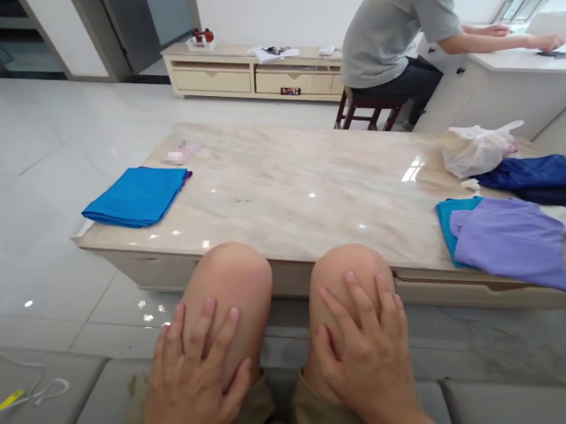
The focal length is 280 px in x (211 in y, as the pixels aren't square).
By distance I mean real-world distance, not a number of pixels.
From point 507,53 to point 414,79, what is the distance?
0.34 m

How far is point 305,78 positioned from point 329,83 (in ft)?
0.62

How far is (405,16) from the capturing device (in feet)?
3.12

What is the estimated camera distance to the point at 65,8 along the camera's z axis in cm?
177.2

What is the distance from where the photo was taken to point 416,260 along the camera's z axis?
634 mm

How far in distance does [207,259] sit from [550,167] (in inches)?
38.32

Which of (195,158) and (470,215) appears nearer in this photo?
(470,215)

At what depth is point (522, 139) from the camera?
3.744ft

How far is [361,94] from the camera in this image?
129.0cm

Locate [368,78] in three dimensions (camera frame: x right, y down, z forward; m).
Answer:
(0.379, -0.787, 1.180)

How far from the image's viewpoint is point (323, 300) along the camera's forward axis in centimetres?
39.5

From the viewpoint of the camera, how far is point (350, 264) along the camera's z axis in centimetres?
42.1

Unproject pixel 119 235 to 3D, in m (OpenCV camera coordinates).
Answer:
(-0.379, 0.069, 0.654)

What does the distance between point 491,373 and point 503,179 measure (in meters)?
0.73

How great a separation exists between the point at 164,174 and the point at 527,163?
41.25 inches

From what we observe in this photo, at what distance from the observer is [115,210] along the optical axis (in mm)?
671

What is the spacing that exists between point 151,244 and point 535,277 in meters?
0.78

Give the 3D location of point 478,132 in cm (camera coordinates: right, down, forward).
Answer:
(55.2, -30.0, 79.0)

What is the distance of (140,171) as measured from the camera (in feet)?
2.60
